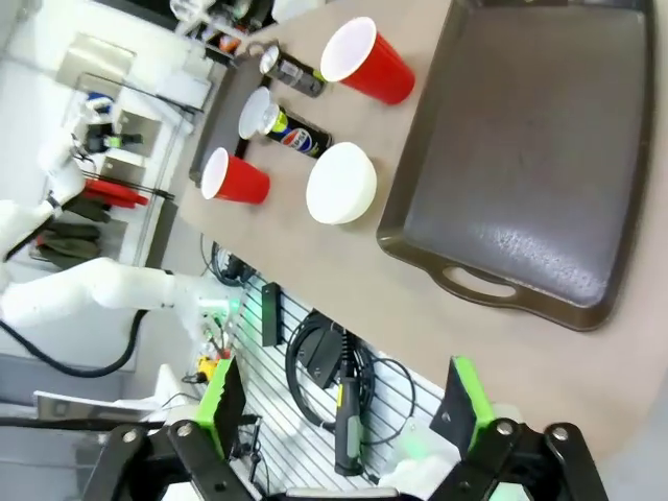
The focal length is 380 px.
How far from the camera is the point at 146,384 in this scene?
11.808 feet

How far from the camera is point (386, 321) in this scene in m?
0.45

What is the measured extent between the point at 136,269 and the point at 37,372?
3.81 metres

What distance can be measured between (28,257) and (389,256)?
4.51 meters

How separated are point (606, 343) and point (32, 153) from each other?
457.7cm

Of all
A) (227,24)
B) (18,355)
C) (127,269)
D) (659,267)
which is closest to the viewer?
(659,267)

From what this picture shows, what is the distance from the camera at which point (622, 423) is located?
0.787 ft

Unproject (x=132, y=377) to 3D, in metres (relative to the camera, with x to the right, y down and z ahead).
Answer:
(-2.556, 1.463, 4.045)

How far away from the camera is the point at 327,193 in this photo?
0.51 metres

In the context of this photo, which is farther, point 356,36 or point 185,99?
point 185,99

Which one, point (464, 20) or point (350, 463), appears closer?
point (464, 20)

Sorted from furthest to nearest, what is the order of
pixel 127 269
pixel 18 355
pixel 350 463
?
pixel 18 355 > pixel 127 269 > pixel 350 463

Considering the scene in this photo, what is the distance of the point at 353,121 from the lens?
1.850 ft

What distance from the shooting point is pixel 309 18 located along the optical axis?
737 millimetres

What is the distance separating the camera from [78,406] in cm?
75.3

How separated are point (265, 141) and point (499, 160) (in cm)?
51.9

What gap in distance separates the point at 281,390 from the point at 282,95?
2.106 ft

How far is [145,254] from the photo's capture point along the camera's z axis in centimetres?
397.6

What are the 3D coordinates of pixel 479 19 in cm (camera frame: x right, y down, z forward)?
(18.8, -32.1, 41.3)

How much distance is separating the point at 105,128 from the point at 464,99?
903 mm

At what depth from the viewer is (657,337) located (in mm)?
235

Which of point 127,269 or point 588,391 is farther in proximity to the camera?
point 127,269

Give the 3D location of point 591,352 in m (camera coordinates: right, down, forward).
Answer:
(0.224, 0.083, 0.278)
